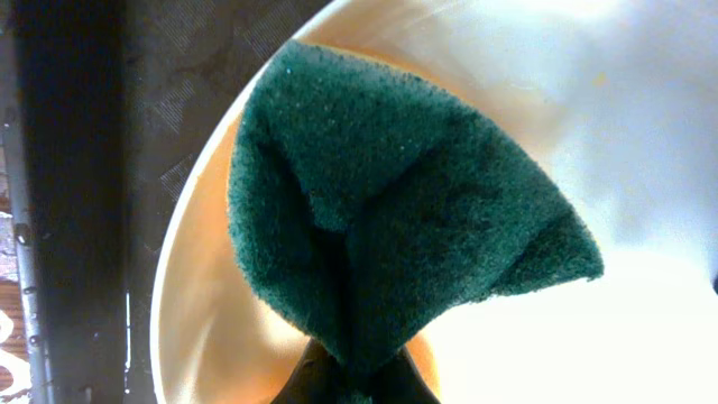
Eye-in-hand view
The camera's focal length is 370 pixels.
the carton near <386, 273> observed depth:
Not in this picture.
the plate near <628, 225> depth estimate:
111 millimeters.
